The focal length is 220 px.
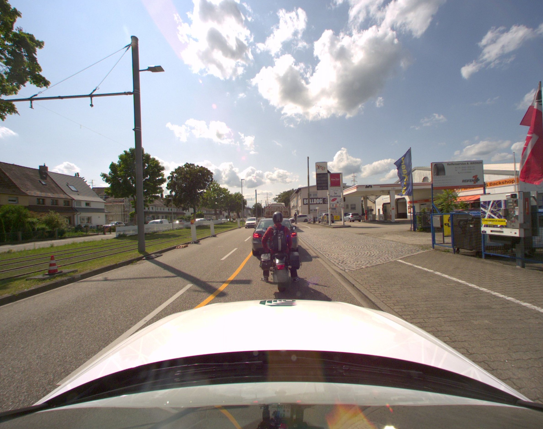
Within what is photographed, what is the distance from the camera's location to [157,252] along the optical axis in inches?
417

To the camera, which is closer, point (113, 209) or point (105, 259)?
point (105, 259)

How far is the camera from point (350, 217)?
116 ft

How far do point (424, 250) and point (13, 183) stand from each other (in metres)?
46.4

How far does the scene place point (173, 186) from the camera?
131 feet

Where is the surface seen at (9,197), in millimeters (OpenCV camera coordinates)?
(-32985, -2043, 28415)

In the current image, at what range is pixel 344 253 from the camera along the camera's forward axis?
8391 millimetres

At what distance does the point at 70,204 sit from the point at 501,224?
49.5 m

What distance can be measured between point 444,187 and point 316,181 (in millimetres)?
17566

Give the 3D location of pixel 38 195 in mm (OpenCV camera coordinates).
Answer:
(-33067, -2674, 31931)

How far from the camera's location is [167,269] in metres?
7.05

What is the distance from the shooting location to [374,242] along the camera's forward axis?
1052 cm

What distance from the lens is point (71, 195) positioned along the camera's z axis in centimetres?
3795

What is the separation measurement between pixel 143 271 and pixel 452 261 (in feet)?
29.5

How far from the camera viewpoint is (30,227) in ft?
70.3

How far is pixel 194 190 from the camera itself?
3923cm

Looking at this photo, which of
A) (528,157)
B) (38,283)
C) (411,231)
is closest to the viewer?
(38,283)

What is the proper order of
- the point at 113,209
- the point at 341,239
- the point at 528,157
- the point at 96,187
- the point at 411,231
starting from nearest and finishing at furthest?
the point at 528,157
the point at 341,239
the point at 411,231
the point at 113,209
the point at 96,187

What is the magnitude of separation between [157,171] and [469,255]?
2755 cm

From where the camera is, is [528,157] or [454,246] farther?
[528,157]

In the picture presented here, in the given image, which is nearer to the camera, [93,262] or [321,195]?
[93,262]

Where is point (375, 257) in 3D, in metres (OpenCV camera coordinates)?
(3.44, 1.41, 7.27)

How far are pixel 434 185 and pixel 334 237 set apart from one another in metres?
6.63
